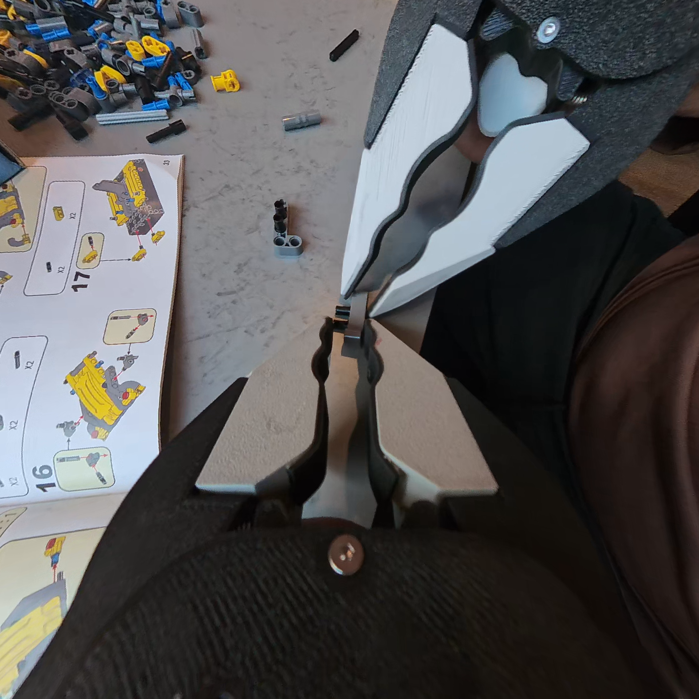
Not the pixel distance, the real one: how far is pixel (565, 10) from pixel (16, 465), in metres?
around 0.249 metres
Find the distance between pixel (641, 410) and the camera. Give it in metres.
around 0.197 metres
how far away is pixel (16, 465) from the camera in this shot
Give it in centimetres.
around 12.0 centimetres
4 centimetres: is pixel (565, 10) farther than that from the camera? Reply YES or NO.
YES
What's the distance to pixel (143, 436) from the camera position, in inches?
around 5.0 inches
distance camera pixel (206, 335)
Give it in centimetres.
around 14.9 centimetres
